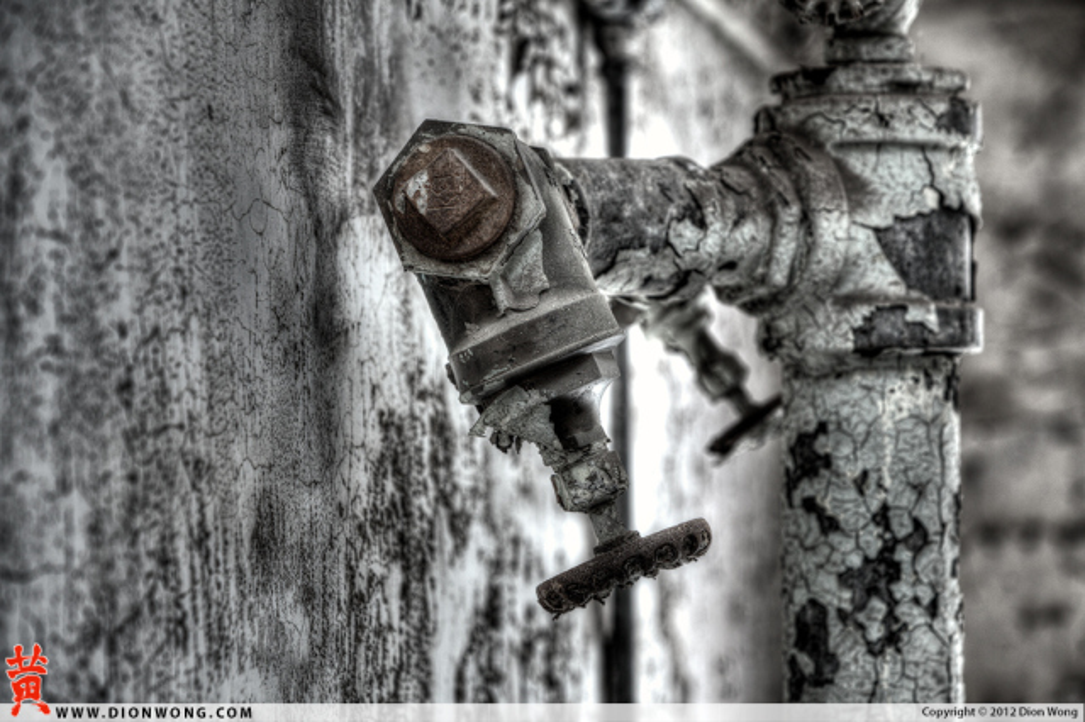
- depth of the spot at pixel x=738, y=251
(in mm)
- About 616 millimeters from the camera.
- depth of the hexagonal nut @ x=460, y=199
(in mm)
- About 482 millimeters from the camera.
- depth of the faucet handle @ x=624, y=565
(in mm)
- About 491 millimeters from the camera.
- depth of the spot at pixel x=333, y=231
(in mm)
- About 546 millimeters from the camera.
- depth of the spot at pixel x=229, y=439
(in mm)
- About 492 millimeters from the camera.
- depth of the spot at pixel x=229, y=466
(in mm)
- About 492 millimeters from the camera.
